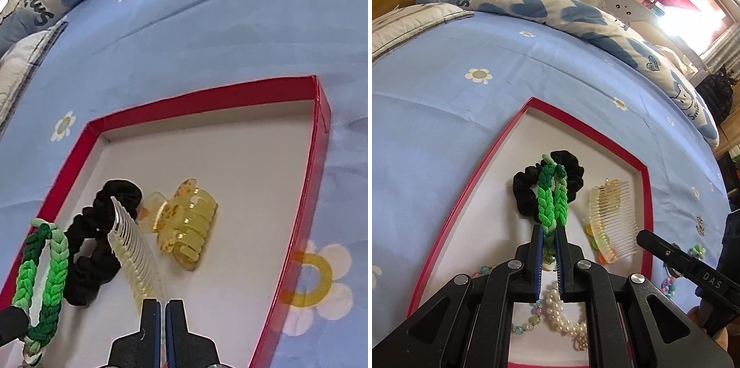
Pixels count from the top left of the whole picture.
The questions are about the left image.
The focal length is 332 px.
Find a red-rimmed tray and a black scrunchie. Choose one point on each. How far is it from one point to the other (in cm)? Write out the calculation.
Red-rimmed tray: at (318, 155), depth: about 14.0 cm
Black scrunchie: at (92, 257), depth: about 21.1 cm
Offset in the image plane: about 12.9 cm
Depth offset = 21.1 - 14.0 = 7.1 cm
Straight-line distance = sqrt(offset in the image plane^2 + depth offset^2) = sqrt(12.9^2 + 7.1^2) = 14.7 cm
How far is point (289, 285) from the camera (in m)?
0.127
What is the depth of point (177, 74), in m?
0.274
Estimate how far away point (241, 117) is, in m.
0.200
